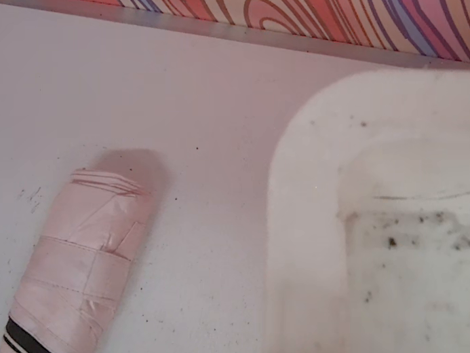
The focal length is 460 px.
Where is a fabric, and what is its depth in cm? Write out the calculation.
Location: (94, 228)
Endpoints: (23, 275), (114, 313)
Apparent size = sqrt((114 - 23)^2 + (313 - 275)^2) = 99 px
Actual size: about 6.5 cm
Distance = focal length * actual size / apparent size = 460 * 6.5 / 99 = 30.2 cm
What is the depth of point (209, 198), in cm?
37.9
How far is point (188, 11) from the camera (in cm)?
47.2
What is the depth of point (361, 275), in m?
0.114
